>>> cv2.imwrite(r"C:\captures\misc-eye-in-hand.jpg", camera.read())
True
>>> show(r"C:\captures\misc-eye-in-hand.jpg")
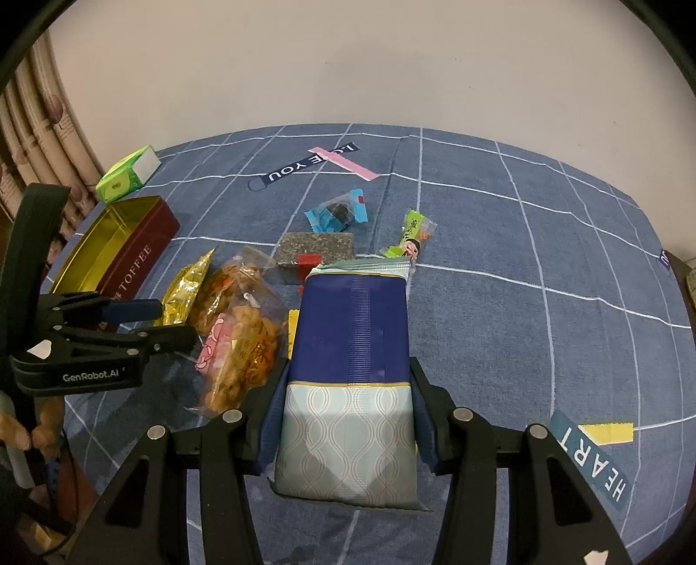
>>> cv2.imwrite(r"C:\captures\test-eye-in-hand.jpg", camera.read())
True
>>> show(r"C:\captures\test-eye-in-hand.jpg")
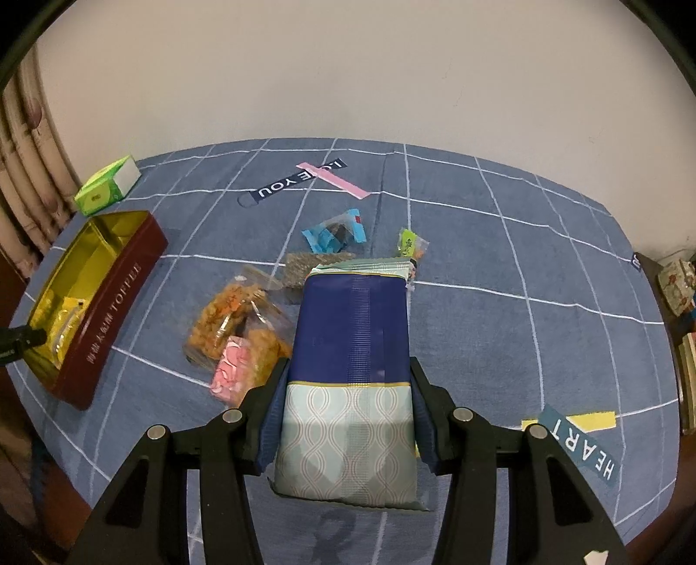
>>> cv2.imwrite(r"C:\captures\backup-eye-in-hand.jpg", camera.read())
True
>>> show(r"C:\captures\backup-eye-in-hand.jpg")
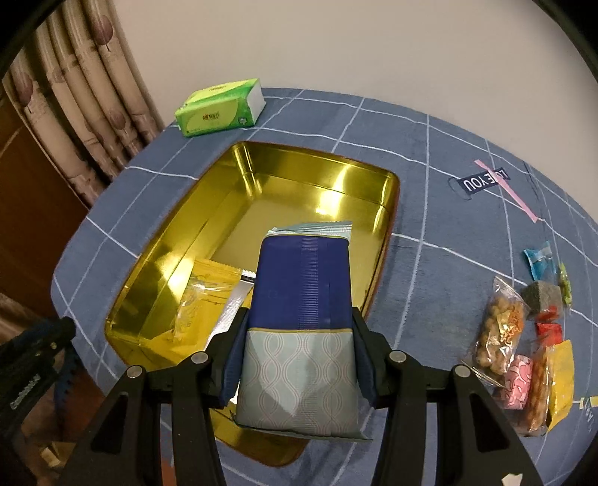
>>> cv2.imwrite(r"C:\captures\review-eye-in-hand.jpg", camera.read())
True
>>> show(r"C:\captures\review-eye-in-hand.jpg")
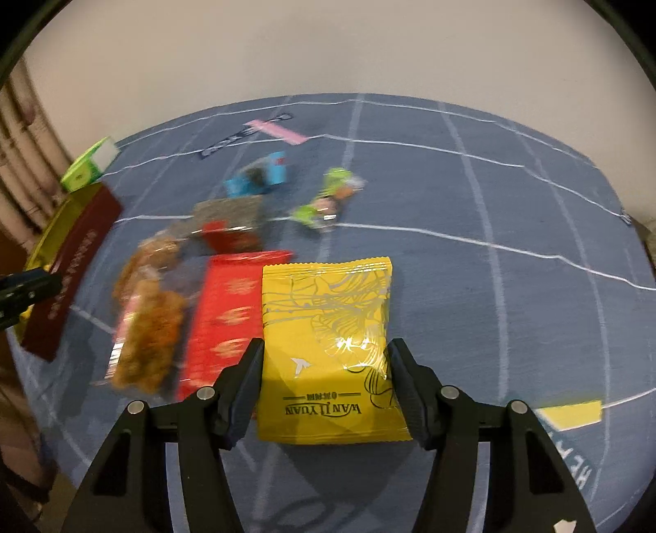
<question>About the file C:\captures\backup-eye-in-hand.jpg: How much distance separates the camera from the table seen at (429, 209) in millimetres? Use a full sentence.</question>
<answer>The range from the camera to the table seen at (429, 209) is 216 mm.</answer>
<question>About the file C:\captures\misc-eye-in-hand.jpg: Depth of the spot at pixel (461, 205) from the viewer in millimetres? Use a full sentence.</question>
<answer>Seen from the camera, the spot at pixel (461, 205) lies at a depth of 254 mm.</answer>
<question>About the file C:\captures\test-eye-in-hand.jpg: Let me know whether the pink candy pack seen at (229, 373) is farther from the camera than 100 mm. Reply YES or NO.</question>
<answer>YES.</answer>
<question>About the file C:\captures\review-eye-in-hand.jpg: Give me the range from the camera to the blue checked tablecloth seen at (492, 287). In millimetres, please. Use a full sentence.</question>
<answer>The camera sees the blue checked tablecloth seen at (492, 287) at a depth of 146 mm.</answer>
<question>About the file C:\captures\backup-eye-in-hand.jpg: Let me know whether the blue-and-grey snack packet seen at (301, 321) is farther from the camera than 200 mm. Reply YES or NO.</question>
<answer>NO.</answer>
